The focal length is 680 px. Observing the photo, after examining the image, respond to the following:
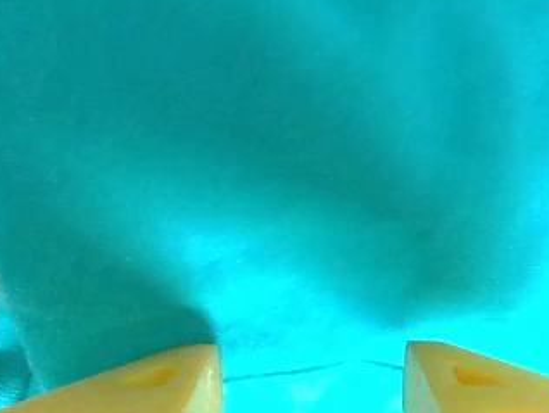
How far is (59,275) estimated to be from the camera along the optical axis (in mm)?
90

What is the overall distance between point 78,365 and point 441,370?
0.05 metres

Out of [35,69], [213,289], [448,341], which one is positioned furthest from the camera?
[448,341]

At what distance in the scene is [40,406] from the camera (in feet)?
0.25

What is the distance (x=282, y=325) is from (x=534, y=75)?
0.05 metres

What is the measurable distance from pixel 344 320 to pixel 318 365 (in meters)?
0.01

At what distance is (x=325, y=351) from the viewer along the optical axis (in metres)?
0.11

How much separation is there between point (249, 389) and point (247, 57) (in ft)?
0.20

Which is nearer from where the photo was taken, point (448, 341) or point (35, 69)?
point (35, 69)

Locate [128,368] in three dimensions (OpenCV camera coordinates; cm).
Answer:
(-1.7, 1.9, 8.5)

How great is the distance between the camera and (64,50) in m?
0.07

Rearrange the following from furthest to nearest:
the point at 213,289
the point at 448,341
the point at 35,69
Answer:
the point at 448,341 > the point at 213,289 > the point at 35,69

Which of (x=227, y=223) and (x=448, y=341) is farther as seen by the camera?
(x=448, y=341)

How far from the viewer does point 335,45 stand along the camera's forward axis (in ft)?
0.26

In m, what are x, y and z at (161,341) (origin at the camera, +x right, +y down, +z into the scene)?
(-0.016, 0.019, 0.101)

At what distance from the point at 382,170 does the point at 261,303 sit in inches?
1.06

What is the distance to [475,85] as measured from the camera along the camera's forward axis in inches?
3.53

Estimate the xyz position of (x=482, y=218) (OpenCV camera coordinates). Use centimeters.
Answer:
(3.1, 0.2, 10.1)

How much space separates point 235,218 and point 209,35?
0.086 ft

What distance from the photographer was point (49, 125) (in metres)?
0.08

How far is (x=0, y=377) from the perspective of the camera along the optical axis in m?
0.11

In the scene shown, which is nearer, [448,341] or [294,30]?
[294,30]

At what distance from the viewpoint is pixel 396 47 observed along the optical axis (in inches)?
3.26
